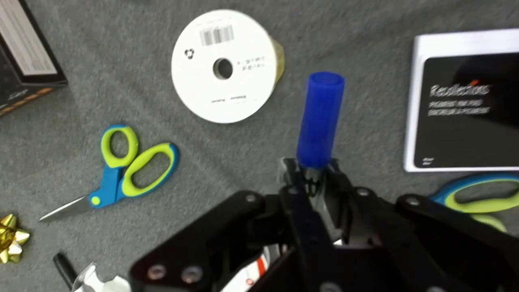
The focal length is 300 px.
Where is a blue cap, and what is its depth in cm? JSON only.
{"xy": [325, 91], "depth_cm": 13.9}
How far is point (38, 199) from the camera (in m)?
0.37
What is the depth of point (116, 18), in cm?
29.7
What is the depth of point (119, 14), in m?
0.30
